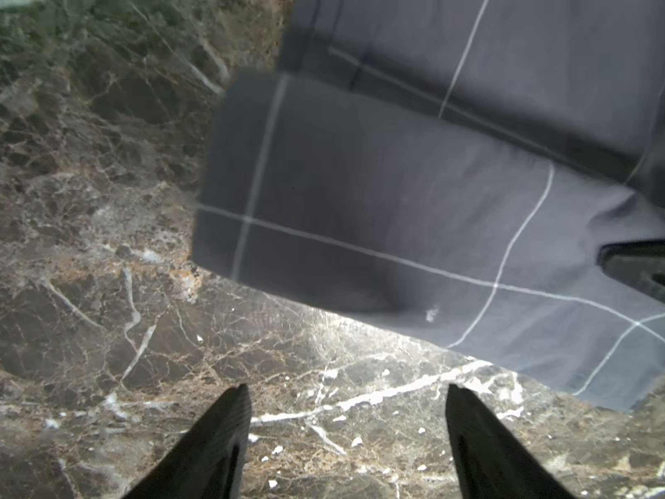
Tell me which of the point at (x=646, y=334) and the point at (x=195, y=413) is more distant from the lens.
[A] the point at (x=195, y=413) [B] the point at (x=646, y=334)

[A]

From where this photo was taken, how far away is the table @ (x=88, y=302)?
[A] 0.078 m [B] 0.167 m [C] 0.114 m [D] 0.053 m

[B]

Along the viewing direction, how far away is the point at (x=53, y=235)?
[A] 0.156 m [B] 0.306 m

[A]

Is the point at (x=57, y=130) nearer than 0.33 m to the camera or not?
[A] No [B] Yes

[B]

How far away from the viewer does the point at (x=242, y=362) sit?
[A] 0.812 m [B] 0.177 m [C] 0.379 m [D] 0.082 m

[B]

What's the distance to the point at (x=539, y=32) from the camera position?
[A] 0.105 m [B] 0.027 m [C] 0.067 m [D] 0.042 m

[A]

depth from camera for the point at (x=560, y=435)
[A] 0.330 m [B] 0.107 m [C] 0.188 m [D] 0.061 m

[C]

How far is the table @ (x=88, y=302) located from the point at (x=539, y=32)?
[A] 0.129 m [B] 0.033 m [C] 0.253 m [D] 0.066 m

[C]

